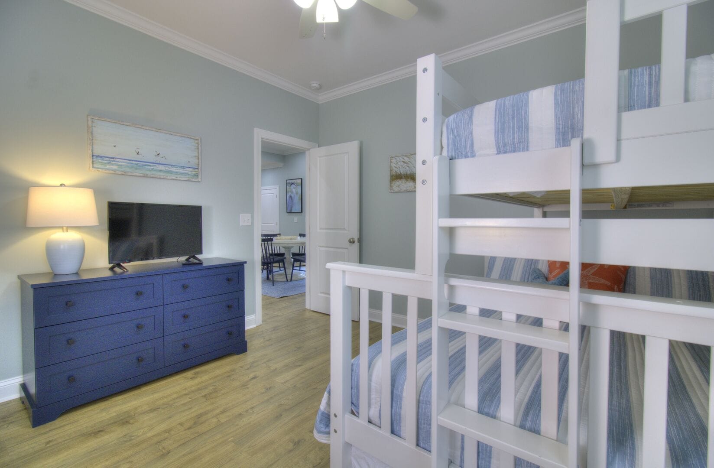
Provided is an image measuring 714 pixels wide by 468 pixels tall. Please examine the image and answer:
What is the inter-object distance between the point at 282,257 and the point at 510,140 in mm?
4944

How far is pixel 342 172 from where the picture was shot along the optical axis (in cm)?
358

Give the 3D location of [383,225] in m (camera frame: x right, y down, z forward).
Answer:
(0.28, -0.09, 3.41)

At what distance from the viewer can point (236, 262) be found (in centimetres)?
261

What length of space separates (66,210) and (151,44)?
152 cm

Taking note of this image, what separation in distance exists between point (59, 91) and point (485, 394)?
9.77ft

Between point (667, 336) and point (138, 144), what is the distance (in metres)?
3.07

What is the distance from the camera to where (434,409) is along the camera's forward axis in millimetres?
878

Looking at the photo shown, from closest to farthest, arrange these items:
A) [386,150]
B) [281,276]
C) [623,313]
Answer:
[623,313], [386,150], [281,276]

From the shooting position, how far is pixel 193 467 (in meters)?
1.41

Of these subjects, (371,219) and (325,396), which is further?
(371,219)

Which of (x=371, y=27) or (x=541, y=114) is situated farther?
(x=371, y=27)

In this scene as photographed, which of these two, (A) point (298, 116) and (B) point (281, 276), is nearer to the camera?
(A) point (298, 116)

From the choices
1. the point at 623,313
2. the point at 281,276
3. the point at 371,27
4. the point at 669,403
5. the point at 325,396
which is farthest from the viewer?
the point at 281,276

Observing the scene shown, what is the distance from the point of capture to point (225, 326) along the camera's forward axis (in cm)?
254

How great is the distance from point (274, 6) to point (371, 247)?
7.49 ft

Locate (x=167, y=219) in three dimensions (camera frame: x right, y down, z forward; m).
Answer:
(-1.48, -0.11, 2.48)

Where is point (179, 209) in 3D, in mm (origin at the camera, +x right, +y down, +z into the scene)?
(-1428, -193, 2551)

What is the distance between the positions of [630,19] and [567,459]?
99 cm

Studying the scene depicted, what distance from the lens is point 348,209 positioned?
11.7 feet

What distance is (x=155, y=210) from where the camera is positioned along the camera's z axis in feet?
7.89

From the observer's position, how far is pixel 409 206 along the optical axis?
126 inches

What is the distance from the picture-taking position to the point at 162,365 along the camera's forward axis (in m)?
2.19
